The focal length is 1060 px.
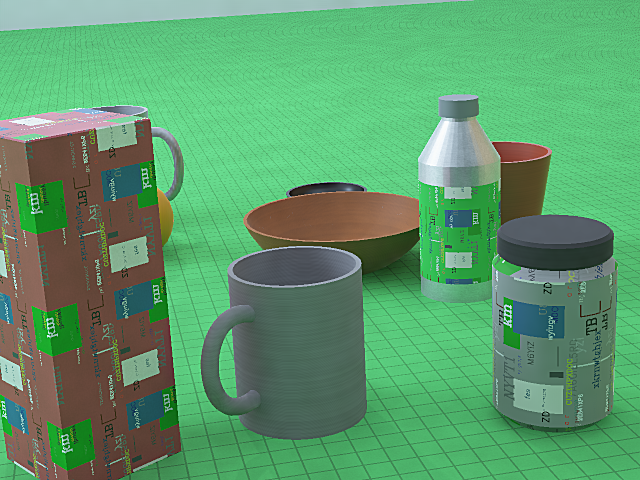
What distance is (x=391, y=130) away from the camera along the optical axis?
1.50 m

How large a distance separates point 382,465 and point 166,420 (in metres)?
0.12

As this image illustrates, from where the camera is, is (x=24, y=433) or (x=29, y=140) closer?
(x=29, y=140)

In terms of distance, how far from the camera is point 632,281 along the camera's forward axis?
833 mm

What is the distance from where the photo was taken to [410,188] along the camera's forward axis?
1161 mm

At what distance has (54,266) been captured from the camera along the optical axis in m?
0.52

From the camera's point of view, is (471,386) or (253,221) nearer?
(471,386)

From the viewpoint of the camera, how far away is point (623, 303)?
0.79 metres

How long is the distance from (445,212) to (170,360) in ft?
0.94

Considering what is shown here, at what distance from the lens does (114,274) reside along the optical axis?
0.54m

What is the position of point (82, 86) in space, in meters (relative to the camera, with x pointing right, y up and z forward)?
(-0.473, 0.306, 2.104)

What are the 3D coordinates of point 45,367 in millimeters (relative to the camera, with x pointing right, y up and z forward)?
(-138, -64, 533)

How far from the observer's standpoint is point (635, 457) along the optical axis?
1.847 ft

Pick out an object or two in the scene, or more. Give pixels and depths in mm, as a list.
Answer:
- bowl (340,224): 966 mm
- mug (292,343): 584 mm

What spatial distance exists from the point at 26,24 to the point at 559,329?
3299mm

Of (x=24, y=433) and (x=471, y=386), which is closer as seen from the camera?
(x=24, y=433)

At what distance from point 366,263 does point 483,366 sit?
18.5 cm

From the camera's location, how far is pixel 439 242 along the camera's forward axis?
796 millimetres
